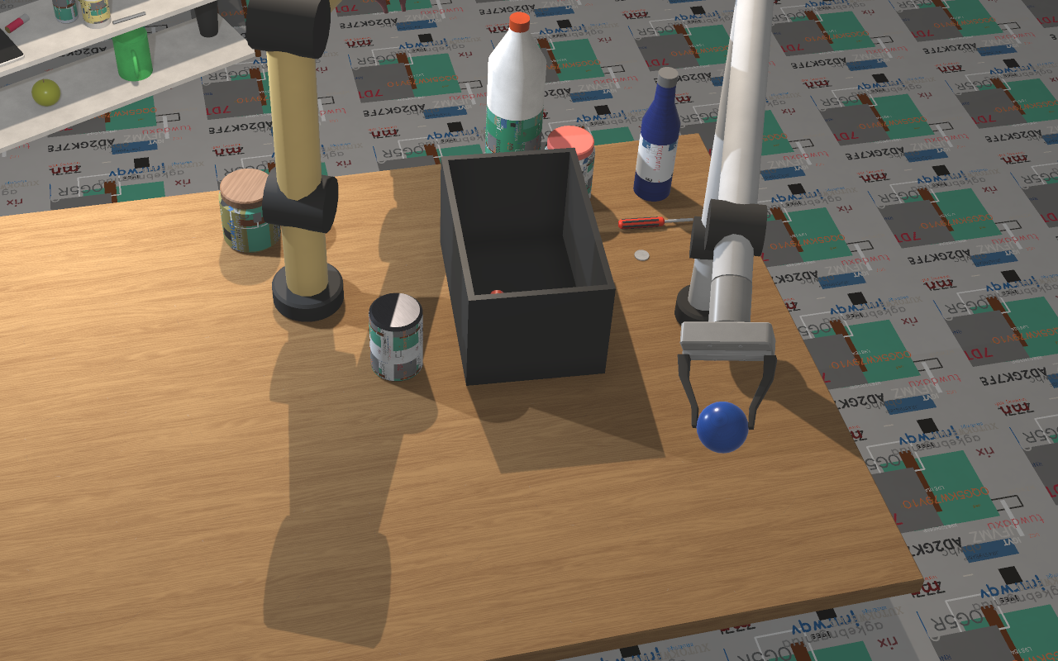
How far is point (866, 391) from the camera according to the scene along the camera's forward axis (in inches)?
126.32

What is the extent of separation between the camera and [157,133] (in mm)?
3687

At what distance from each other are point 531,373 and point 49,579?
0.70 meters

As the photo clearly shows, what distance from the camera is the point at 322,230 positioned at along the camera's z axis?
2.06 metres

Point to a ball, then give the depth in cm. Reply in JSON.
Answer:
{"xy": [722, 427], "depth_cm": 162.0}

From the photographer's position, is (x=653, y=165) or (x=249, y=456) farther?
(x=653, y=165)

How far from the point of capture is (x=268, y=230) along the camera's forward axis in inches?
88.89

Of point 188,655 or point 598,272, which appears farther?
point 598,272

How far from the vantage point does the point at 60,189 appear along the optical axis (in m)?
3.53

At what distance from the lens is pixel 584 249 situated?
7.116 ft

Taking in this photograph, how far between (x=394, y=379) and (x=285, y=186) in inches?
12.15

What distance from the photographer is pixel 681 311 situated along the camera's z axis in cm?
219.9

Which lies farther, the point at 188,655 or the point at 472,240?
the point at 472,240

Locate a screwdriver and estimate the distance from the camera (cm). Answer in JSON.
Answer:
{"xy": [647, 222], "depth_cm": 235.5}

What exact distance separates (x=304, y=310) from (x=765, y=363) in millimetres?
777

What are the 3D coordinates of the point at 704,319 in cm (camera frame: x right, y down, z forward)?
(25.6, -1.6, 218.6)

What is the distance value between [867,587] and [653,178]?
770 millimetres

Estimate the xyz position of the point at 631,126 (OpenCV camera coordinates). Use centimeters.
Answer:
(25.8, -51.7, 379.8)

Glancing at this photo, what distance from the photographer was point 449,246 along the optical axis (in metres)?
2.19
